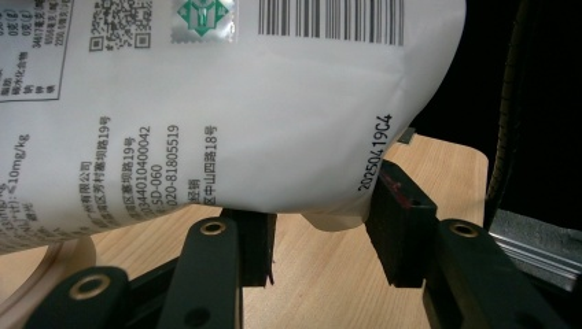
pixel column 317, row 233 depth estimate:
231 millimetres.
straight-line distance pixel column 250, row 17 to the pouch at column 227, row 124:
24 millimetres.
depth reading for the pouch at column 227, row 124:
62 millimetres.
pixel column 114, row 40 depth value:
64 millimetres.
